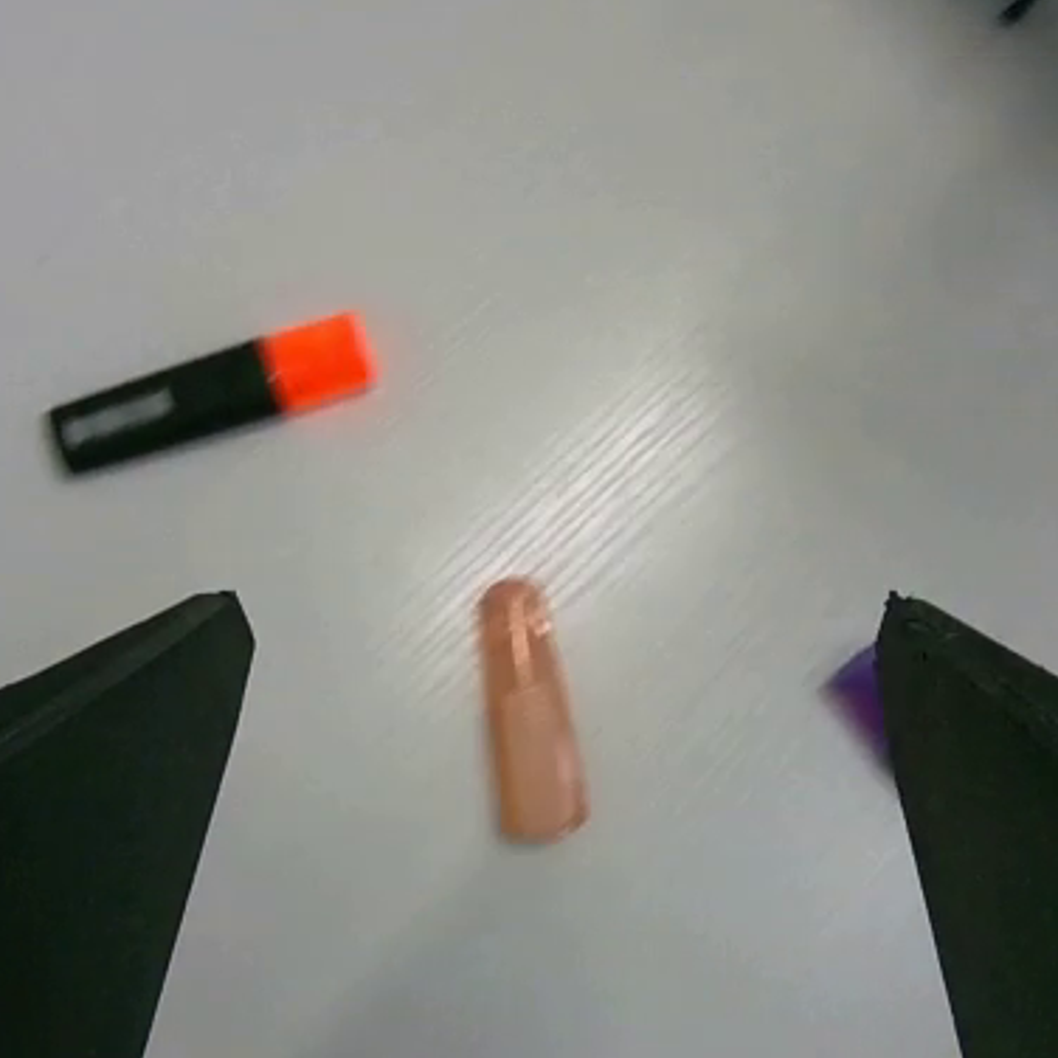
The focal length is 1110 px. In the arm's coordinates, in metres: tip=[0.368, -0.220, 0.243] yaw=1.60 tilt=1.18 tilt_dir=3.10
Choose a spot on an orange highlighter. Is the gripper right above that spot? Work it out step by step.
Orange highlighter: at (299, 370)
Where the gripper would land: (474, 745)
Offset right in the image ≈ -0.062 m
Offset up in the image ≈ 0.121 m
Image right, in the arm's axes = (cos(yaw), sin(yaw)) = (cos(1.60), sin(1.60)) = (-0.029, 1.000)
Image up, in the arm's axes = (-sin(yaw), cos(yaw)) = (-1.000, -0.029)
Move = offset right × image right + offset up × image up = -0.062 × (-0.029, 1.000) + 0.121 × (-1.000, -0.029) = (-0.119, -0.066) m
Target = tip + move = (0.368, -0.220) + (-0.119, -0.066) = (0.249, -0.286) m
Distance to move = √((-0.119)² + (-0.066)²) = 0.136 m
Lined up (within 0.02 m)? 0.136 ≥ 0.02, so no
